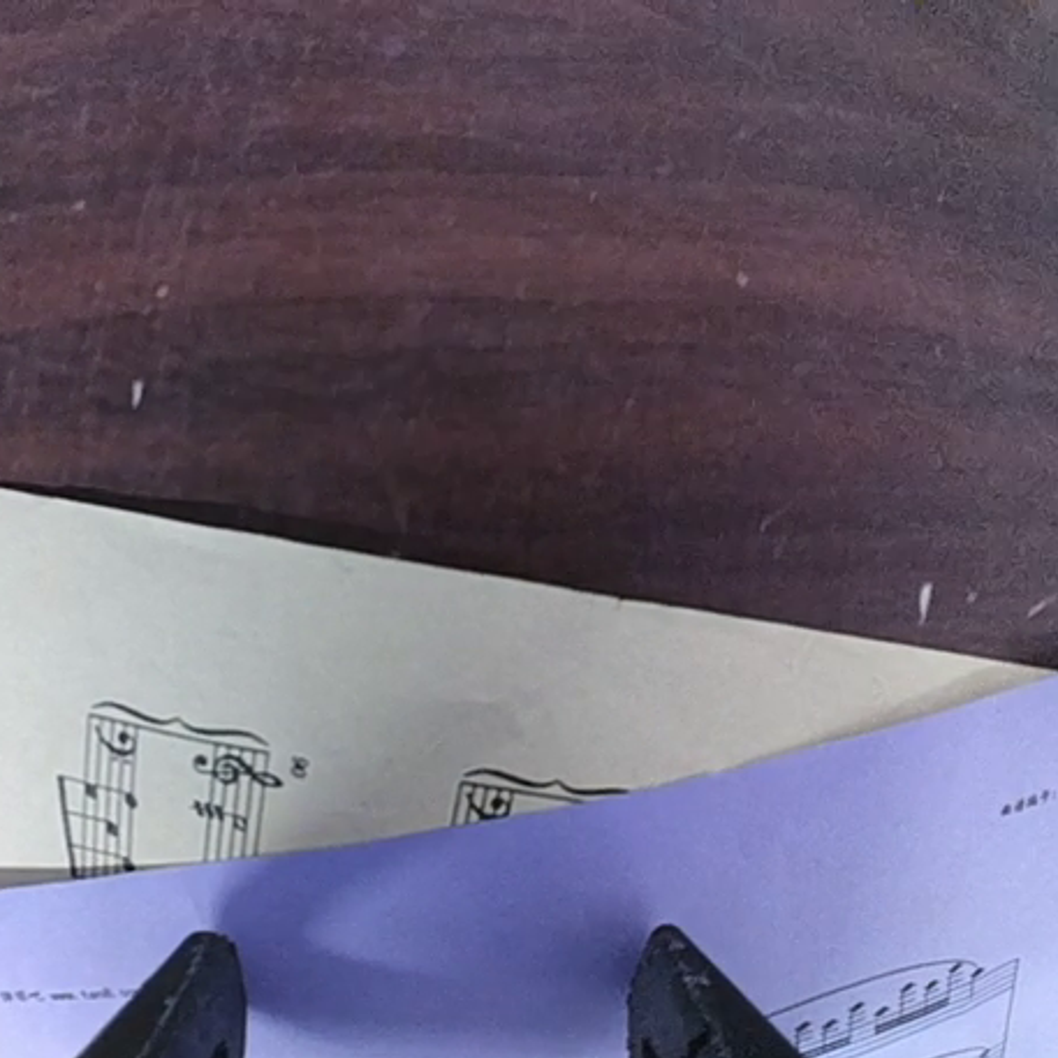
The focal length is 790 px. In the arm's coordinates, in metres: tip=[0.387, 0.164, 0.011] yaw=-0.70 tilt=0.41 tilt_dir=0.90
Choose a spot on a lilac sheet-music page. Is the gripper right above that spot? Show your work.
Lilac sheet-music page: pixel (642, 906)
Where the gripper would land: (434, 969)
Error right in the image: about 0.027 m
Error up in the image: about 0.008 m
Image right, in the arm's axes = (cos(yaw), sin(yaw)) = (cos(-0.70), sin(-0.70)) = (0.765, -0.644)
Image up, in the arm's axes = (-sin(yaw), cos(yaw)) = (0.644, 0.765)
Move = error right * image right + error up * image up = 0.027 * (0.765, -0.644) + 0.008 * (0.644, 0.765) = (0.026, -0.011) m
Goal = tip + move = (0.387, 0.164) + (0.026, -0.011) = (0.413, 0.153) m
Distance to move = sqrt(0.026^2 + (-0.011)^2) = 0.028 m
Lined up (within 0.02 m)? 0.028 >= 0.02, so no
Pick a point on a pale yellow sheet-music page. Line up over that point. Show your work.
Pale yellow sheet-music page: pixel (135, 628)
Where the gripper would land: (434, 969)
Error right in the image: about -0.036 m
Error up in the image: about 0.046 m
Image right, in the arm's axes = (cos(yaw), sin(yaw)) = (cos(-0.70), sin(-0.70)) = (0.765, -0.644)
Image up, in the arm's axes = (-sin(yaw), cos(yaw)) = (0.644, 0.765)
Move = error right * image right + error up * image up = -0.036 * (0.765, -0.644) + 0.046 * (0.644, 0.765) = (0.002, 0.058) m
Goal = tip + move = (0.387, 0.164) + (0.002, 0.058) = (0.389, 0.222) m
Distance to move = sqrt(0.002^2 + 0.058^2) = 0.058 m
Already lined up (within 0.02 m)? 0.058 >= 0.02, so no
